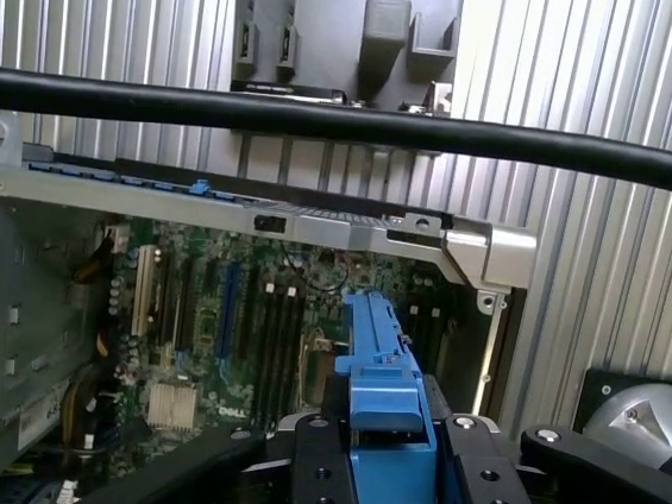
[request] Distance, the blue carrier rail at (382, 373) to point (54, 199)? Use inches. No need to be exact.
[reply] It comes to 10 inches.
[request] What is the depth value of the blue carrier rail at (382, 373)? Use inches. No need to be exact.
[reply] Close to 5 inches.
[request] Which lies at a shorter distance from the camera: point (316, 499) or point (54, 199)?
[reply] Point (316, 499), I think.
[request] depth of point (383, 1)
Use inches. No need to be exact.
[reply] 12 inches.
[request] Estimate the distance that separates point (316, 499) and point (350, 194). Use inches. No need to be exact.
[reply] 15 inches
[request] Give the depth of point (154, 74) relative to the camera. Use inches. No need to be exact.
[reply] The camera is 17 inches from point (154, 74).
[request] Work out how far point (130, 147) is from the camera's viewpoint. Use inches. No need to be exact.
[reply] Depth: 18 inches.
